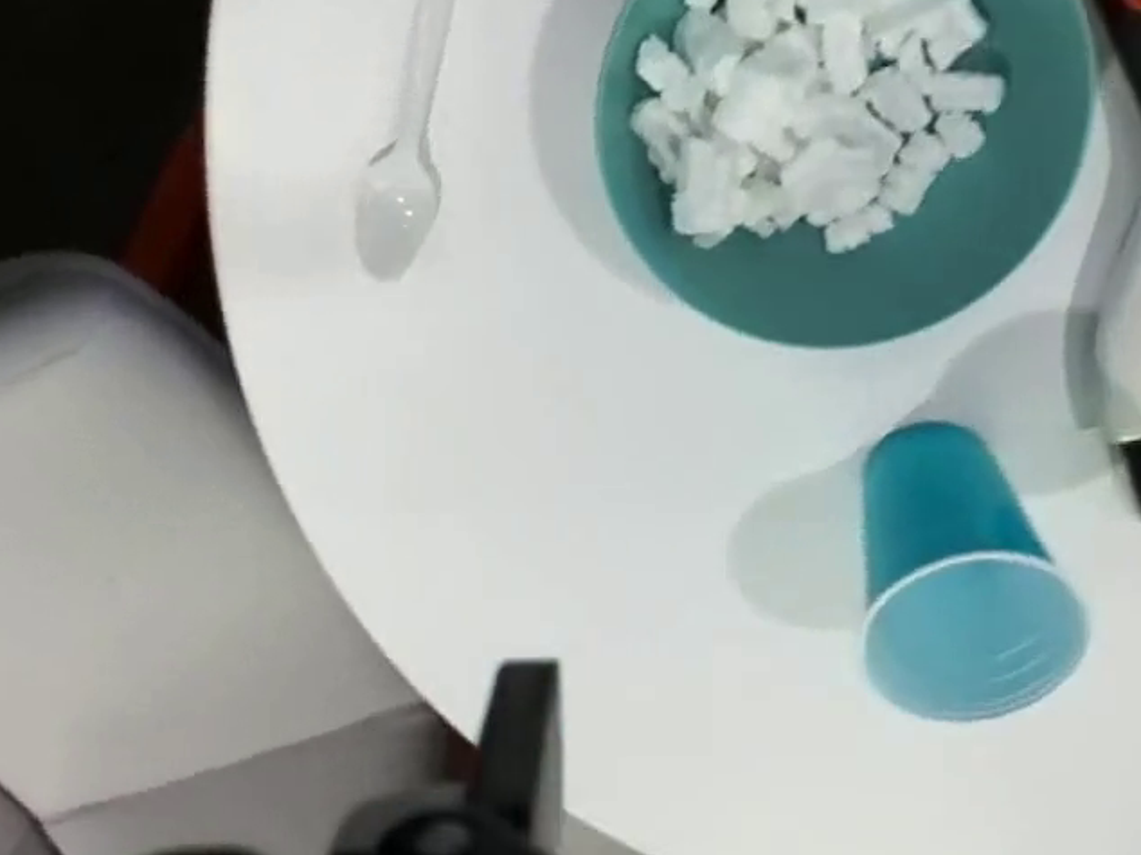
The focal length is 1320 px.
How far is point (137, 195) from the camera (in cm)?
122.4
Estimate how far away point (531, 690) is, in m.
0.15
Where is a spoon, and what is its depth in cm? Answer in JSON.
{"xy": [404, 175], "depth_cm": 53.4}
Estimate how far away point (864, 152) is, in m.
0.51
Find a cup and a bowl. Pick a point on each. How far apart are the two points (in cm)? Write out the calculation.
Cup: at (979, 616), depth ≈ 55.2 cm
Bowl: at (803, 297), depth ≈ 52.3 cm
Gap across the image ≈ 14.9 cm
Depth gap = 55.2 - 52.3 = 2.9 cm
Total distance = √(gap across the image² + depth gap²) = √(14.9² + 2.9²) = 15.2 cm
